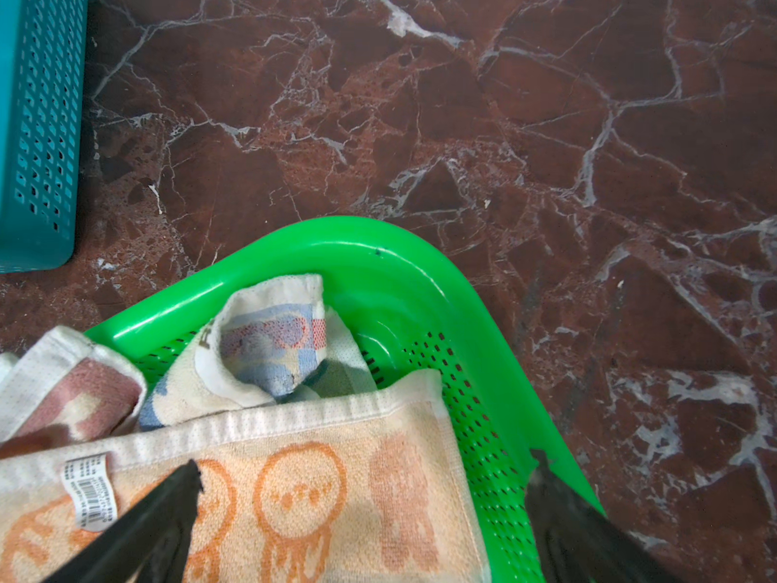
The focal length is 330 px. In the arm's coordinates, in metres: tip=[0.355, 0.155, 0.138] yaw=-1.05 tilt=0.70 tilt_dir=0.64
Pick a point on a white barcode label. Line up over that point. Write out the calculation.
White barcode label: at (86, 482)
Where the gripper would land: (370, 428)
Offset right in the image ≈ -0.120 m
Offset up in the image ≈ -0.014 m
Image right, in the arm's axes = (cos(yaw), sin(yaw)) = (cos(-1.05), sin(-1.05)) = (0.498, -0.867)
Image up, in the arm's axes = (-sin(yaw), cos(yaw)) = (0.867, 0.498)
Move = offset right * image right + offset up * image up = -0.120 * (0.498, -0.867) + (-0.014) * (0.867, 0.498) = (-0.072, 0.097) m
Goal = tip + move = (0.355, 0.155) + (-0.072, 0.097) = (0.283, 0.252) m
Distance to move = sqrt((-0.072)^2 + 0.097^2) = 0.121 m
Lined up to begin with (within 0.02 m)? 0.121 >= 0.02, so no
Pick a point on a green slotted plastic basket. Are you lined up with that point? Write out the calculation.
Green slotted plastic basket: at (410, 306)
Where the gripper would land: (370, 428)
Offset right in the image ≈ 0.022 m
Offset up in the image ≈ 0.059 m
Image right, in the arm's axes = (cos(yaw), sin(yaw)) = (cos(-1.05), sin(-1.05)) = (0.498, -0.867)
Image up, in the arm's axes = (-sin(yaw), cos(yaw)) = (0.867, 0.498)
Move = offset right * image right + offset up * image up = 0.022 * (0.498, -0.867) + 0.059 * (0.867, 0.498) = (0.062, 0.010) m
Goal = tip + move = (0.355, 0.155) + (0.062, 0.010) = (0.417, 0.165) m
Distance to move = sqrt(0.062^2 + 0.010^2) = 0.063 m
Lined up (within 0.02 m)? 0.063 >= 0.02, so no
